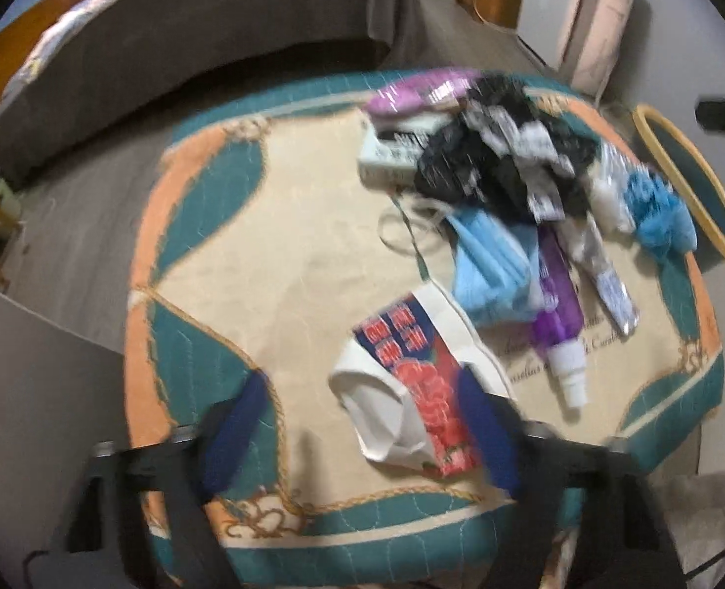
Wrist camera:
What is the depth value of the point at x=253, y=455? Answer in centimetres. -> 13.8
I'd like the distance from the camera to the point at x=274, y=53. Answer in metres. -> 0.749
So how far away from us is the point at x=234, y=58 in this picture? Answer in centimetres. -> 52.4
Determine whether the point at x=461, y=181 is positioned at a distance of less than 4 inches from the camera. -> Nope.
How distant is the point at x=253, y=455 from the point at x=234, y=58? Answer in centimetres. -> 80.5
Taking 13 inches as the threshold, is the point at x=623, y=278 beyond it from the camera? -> Nope.
